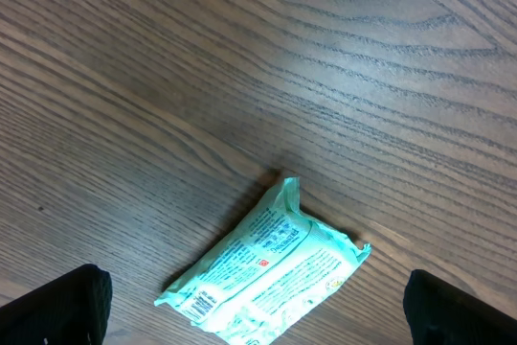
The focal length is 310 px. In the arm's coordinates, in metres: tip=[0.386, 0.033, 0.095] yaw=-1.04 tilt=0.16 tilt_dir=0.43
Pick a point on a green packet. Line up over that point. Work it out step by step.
Green packet: at (268, 264)
Going straight down, the gripper lands at: (250, 179)
Offset right in the image ≈ 0.011 m
Offset up in the image ≈ -0.042 m
Image right, in the arm's axes = (cos(yaw), sin(yaw)) = (cos(-1.04), sin(-1.04)) = (0.506, -0.862)
Image up, in the arm's axes = (-sin(yaw), cos(yaw)) = (0.862, 0.506)
Move = offset right × image right + offset up × image up = 0.011 × (0.506, -0.862) + (-0.042) × (0.862, 0.506) = (-0.031, -0.031) m
New position = tip + move = (0.386, 0.033) + (-0.031, -0.031) = (0.355, 0.002) m
Length of the move = √((-0.031)² + (-0.031)²) = 0.044 m
Lined up already (within 0.02 m)? 0.044 ≥ 0.02, so no
